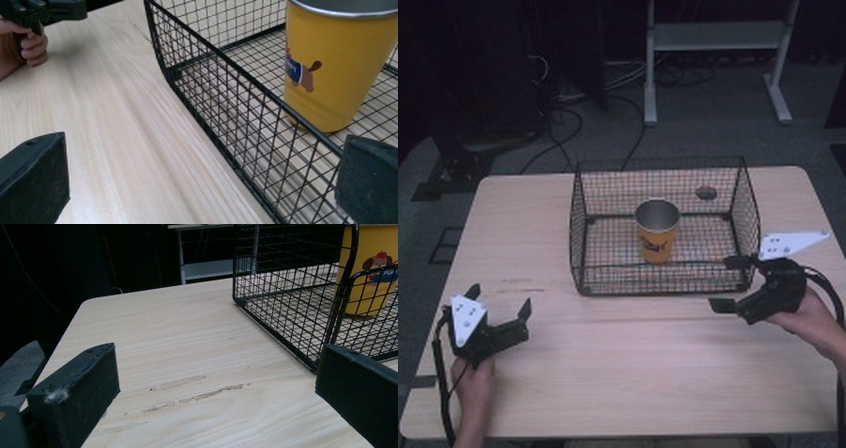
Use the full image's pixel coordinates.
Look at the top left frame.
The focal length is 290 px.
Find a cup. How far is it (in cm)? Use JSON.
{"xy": [345, 48], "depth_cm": 18.4}
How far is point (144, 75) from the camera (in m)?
0.367
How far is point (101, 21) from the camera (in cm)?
49.7
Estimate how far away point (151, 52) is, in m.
0.403
